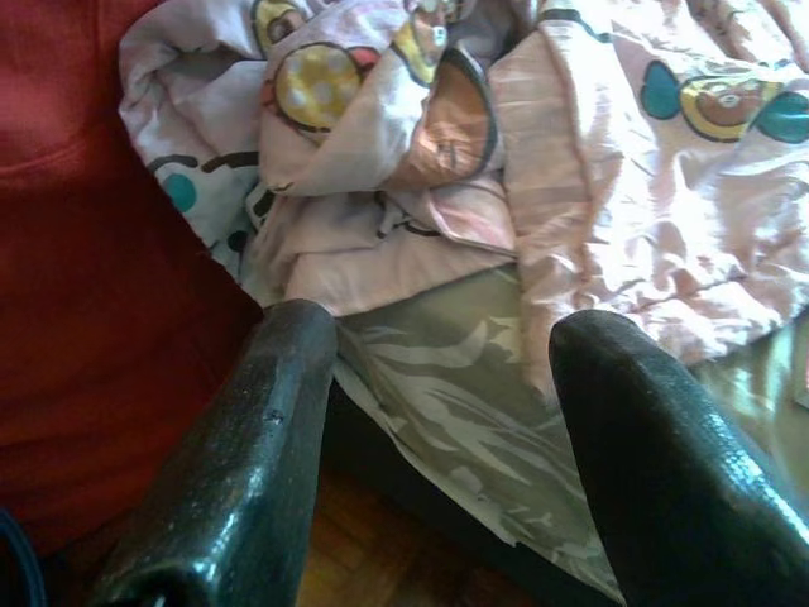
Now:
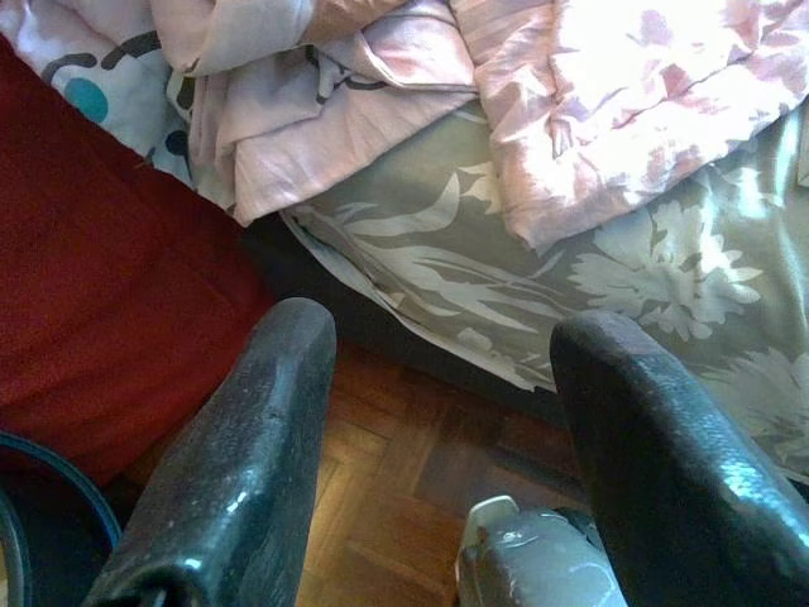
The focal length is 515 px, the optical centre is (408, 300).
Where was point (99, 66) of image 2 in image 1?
[199, 168]
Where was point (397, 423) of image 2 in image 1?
[361, 555]
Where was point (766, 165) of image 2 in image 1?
[758, 370]
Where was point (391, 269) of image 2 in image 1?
[402, 395]
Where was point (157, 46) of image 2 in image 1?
[253, 163]
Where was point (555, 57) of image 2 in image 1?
[587, 244]
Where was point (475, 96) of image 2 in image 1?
[514, 260]
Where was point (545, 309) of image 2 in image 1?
[542, 462]
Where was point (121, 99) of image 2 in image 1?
[208, 197]
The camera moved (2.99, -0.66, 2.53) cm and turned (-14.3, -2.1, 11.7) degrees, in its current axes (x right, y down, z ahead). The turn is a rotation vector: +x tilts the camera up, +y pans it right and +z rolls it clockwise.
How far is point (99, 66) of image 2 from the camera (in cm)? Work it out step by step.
Same point in image 1: (199, 168)
Lens distortion: small
Without the rotation = (199, 168) rotated by (14.3, 2.1, -11.7) degrees = (165, 72)
Parallax in x = 165 - 99 = 66 px
Pixels from centre = 165 - 408 = -243 px
Depth = (focal length · move right - pixels from centre · move ahead) / parallax = (515 · 2.99 - (-243) · 2.53) / 66 = (1539.85 - (-614.79)) / 66 = 2154.64 / 66 = 32.6 cm
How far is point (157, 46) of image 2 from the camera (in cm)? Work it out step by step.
Same point in image 1: (253, 163)
Lens distortion: small
Without the rotation = (253, 163) rotated by (14.3, 2.1, -11.7) degrees = (219, 53)
Parallax in x = 219 - 157 = 62 px
Pixels from centre = 219 - 408 = -189 px
Depth = (focal length · move right - pixels from centre · move ahead) / parallax = (515 · 2.99 - (-189) · 2.53) / 62 = (1539.85 - (-478.17)) / 62 = 2018.02 / 62 = 32.5 cm
